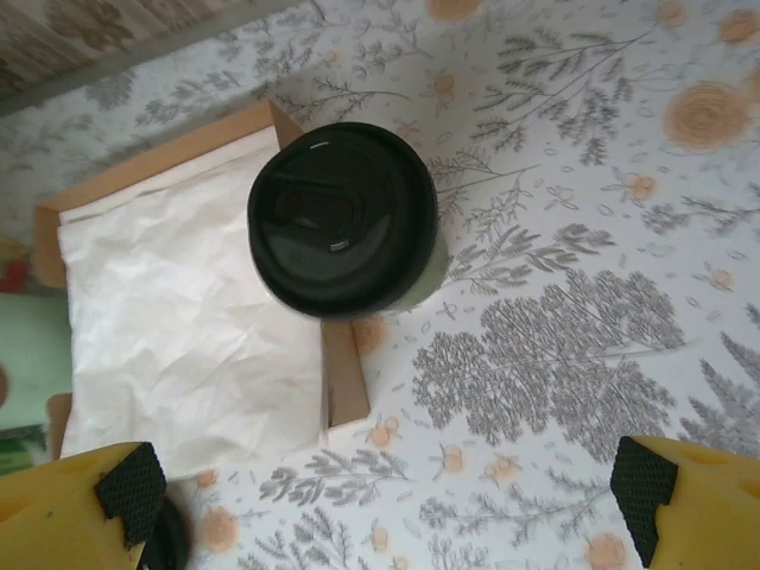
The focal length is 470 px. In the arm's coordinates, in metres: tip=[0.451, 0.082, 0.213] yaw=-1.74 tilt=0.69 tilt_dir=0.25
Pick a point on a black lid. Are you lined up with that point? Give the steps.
Black lid: at (344, 208)
Where the gripper would land if it went straight down: (491, 399)
Gap right in the image ≈ -0.042 m
Gap up in the image ≈ 0.083 m
Image right, in the arm's axes = (cos(yaw), sin(yaw)) = (cos(-1.74), sin(-1.74)) = (-0.168, -0.986)
Image up, in the arm's axes = (-sin(yaw), cos(yaw)) = (0.986, -0.168)
Move = gap right * image right + gap up * image up = -0.042 * (-0.168, -0.986) + 0.083 * (0.986, -0.168) = (0.089, 0.027) m
New position = tip + move = (0.451, 0.082) + (0.089, 0.027) = (0.540, 0.109) m
Distance to move = sqrt(0.089^2 + 0.027^2) = 0.093 m
Lined up (within 0.02 m)? 0.093 >= 0.02, so no
